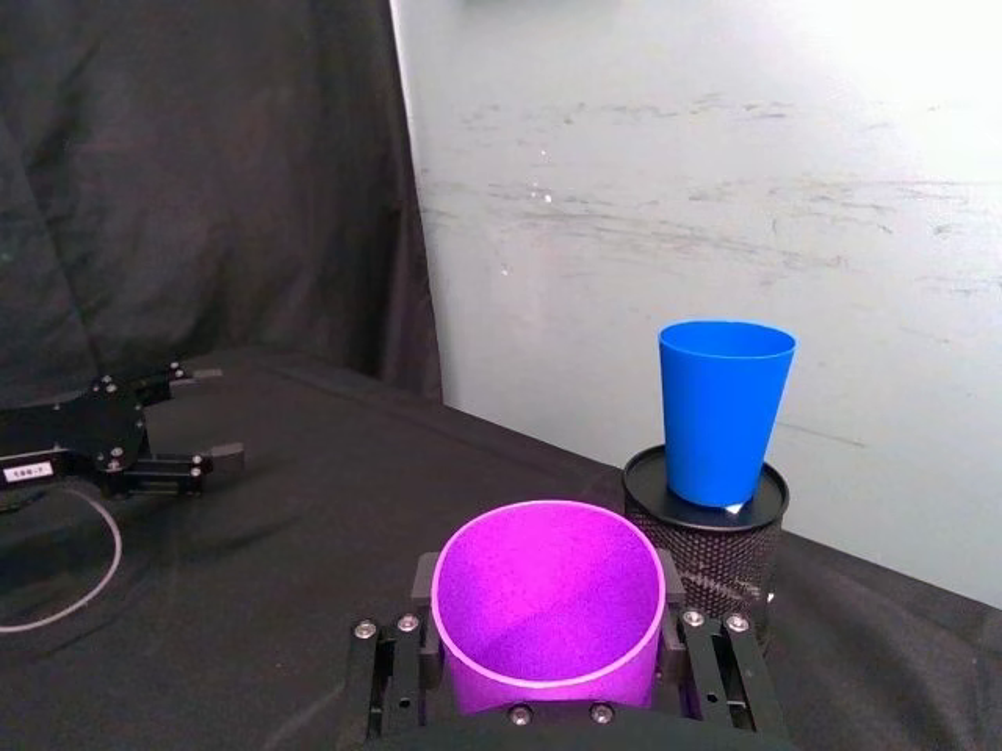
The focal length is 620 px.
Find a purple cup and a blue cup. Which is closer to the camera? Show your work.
Purple cup: at (548, 587), depth ≈ 16.6 cm
Blue cup: at (725, 368), depth ≈ 27.0 cm
Compare the depths: 16.6 < 27.0
Answer: purple cup
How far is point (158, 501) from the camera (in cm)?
50.2
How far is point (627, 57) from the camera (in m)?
0.693
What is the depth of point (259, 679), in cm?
33.4
